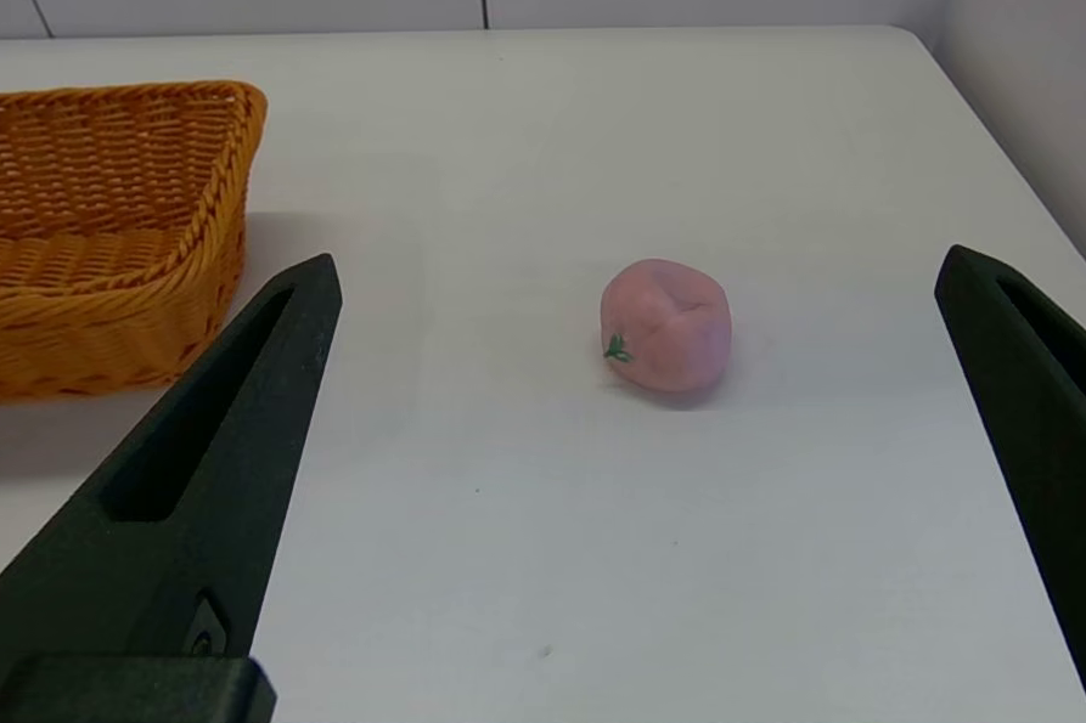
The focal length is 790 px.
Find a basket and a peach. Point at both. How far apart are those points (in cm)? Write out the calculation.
Basket: pixel (17, 231), depth ≈ 47.6 cm
Peach: pixel (667, 325), depth ≈ 35.3 cm
Offset across the image ≈ 38.0 cm
Depth offset = 47.6 - 35.3 = 12.3 cm
Straight-line distance = sqrt(offset across the image^2 + depth offset^2) = sqrt(38.0^2 + 12.3^2) = 39.9 cm
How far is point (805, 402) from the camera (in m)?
0.371
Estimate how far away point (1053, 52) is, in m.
0.496
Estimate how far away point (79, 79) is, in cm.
62.0
